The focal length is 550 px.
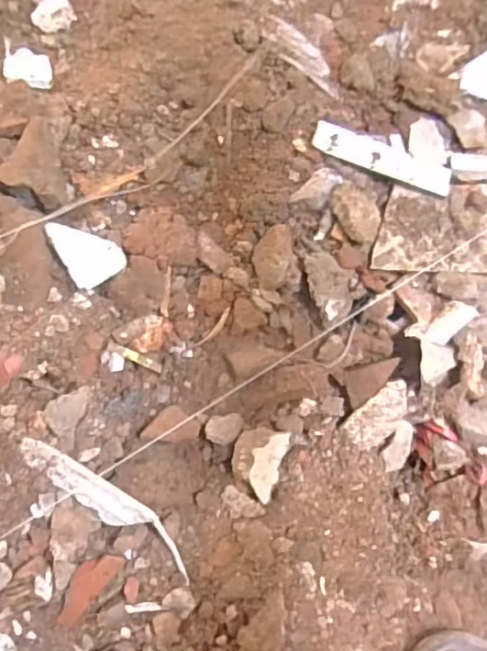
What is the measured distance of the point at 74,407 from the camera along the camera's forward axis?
444mm

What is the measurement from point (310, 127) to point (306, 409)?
262 mm

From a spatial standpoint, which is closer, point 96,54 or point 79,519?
point 79,519

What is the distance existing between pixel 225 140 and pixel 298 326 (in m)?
0.185

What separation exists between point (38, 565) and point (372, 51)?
554mm

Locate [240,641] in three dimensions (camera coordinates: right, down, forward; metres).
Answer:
(-0.002, 0.273, 0.472)

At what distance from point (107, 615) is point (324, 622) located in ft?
0.618

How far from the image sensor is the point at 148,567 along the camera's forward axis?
0.468m

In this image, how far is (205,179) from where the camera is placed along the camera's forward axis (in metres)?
0.513

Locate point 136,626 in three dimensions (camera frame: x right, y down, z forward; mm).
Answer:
(-92, 257, 467)

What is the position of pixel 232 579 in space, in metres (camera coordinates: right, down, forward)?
(-0.010, 0.220, 0.473)

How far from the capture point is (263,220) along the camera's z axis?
510 millimetres

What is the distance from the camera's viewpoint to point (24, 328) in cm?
45.3

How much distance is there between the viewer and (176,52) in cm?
51.5

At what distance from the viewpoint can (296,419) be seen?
0.513m

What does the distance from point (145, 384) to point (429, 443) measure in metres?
0.276

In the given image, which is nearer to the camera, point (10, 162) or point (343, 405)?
point (10, 162)

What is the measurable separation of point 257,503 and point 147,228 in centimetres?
26.1

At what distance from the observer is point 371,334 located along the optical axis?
0.511 metres

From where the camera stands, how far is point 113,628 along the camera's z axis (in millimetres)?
469
